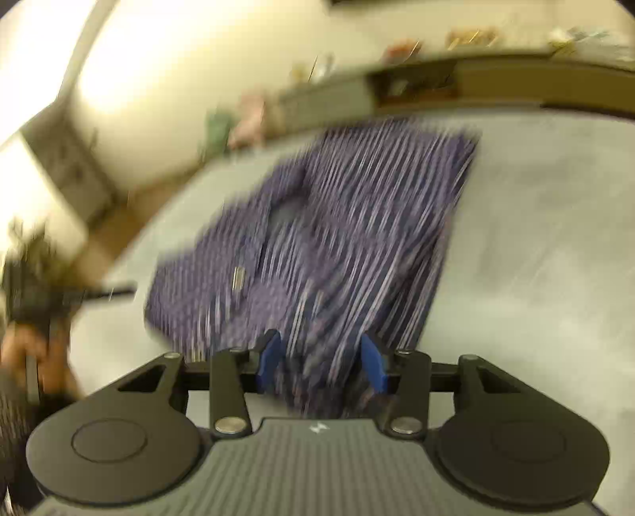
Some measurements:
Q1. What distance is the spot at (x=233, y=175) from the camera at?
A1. ~67.0 cm.

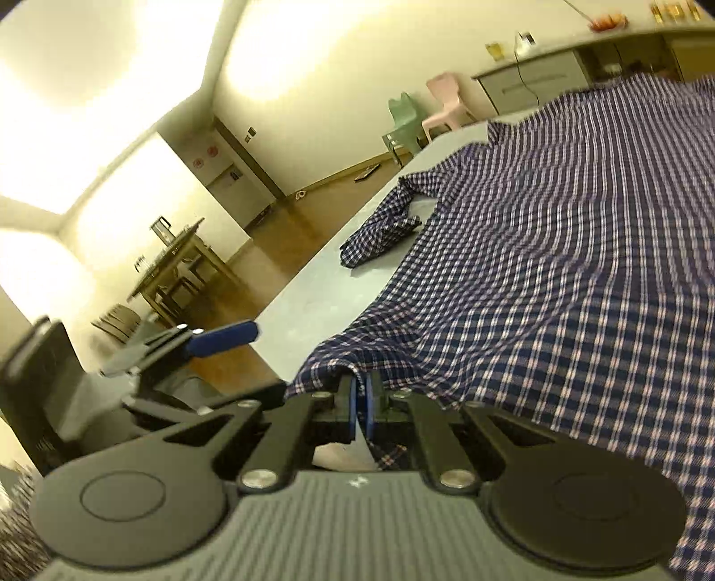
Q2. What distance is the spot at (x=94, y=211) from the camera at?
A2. ~287.6 cm.

